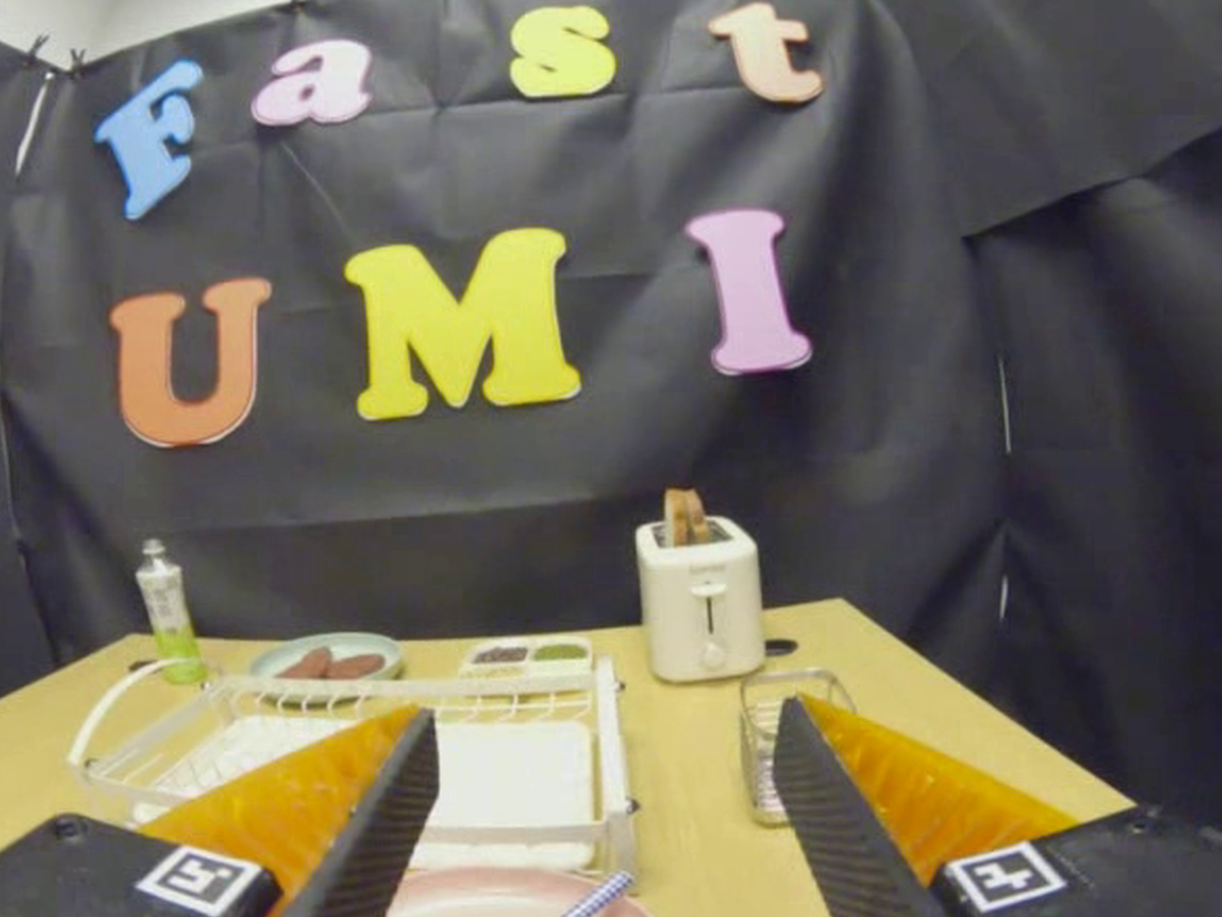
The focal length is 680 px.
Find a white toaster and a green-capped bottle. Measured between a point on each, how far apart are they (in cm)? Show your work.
White toaster: pixel (704, 595), depth ≈ 64.1 cm
Green-capped bottle: pixel (168, 612), depth ≈ 67.5 cm
Offset in the image plane ≈ 63.8 cm
Depth offset = 67.5 - 64.1 = 3.4 cm
Straight-line distance = sqrt(offset in the image plane^2 + depth offset^2) = sqrt(63.8^2 + 3.4^2) = 63.9 cm
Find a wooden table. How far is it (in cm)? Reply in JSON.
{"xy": [750, 913], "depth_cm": 28.3}
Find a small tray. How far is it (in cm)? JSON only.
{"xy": [528, 654], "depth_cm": 76.2}
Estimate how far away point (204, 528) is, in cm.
92.9
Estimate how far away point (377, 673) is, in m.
0.695
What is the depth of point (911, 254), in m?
0.998
